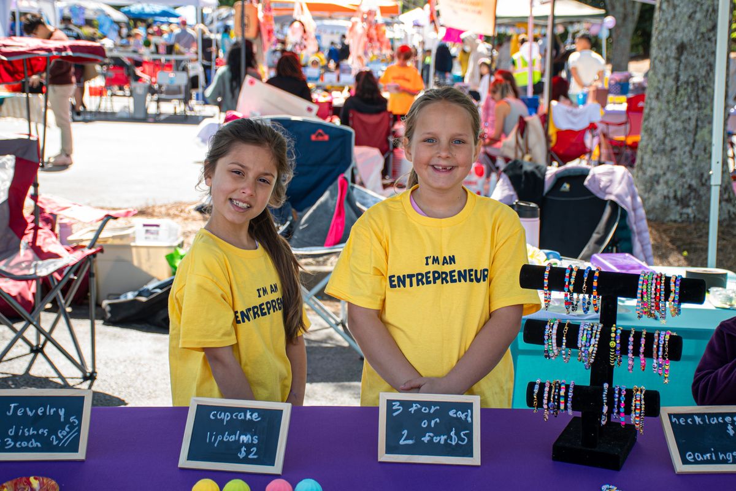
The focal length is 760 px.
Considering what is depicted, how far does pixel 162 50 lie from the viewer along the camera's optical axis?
21375mm

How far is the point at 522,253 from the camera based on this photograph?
204cm

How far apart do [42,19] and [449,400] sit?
10.1 metres

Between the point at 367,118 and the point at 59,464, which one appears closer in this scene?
the point at 59,464

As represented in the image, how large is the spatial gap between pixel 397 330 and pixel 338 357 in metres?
2.50

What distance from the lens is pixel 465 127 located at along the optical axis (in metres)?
2.02

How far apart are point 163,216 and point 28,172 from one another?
3.48m

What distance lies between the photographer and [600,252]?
4152mm

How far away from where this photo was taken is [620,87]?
15875 millimetres

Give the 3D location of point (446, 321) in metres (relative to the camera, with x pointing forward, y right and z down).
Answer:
(1.97, 0.20, 0.20)

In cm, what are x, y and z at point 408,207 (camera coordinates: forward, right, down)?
(205, 11, -10)

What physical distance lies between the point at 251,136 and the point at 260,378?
0.65 m

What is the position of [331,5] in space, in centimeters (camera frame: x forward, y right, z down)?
(1559, -75, -489)

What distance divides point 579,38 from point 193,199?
305 inches

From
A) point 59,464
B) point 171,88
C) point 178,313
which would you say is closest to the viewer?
point 59,464

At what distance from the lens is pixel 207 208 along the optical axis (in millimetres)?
2395

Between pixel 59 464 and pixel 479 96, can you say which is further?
pixel 479 96

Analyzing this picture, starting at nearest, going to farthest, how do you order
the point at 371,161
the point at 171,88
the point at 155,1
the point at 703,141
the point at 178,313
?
the point at 178,313 → the point at 703,141 → the point at 371,161 → the point at 155,1 → the point at 171,88

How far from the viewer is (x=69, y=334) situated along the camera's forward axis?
470 centimetres

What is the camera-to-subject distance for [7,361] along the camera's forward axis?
13.6 feet

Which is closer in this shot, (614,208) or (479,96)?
(614,208)

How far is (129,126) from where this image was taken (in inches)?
603

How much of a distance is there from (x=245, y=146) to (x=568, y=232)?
9.30 ft
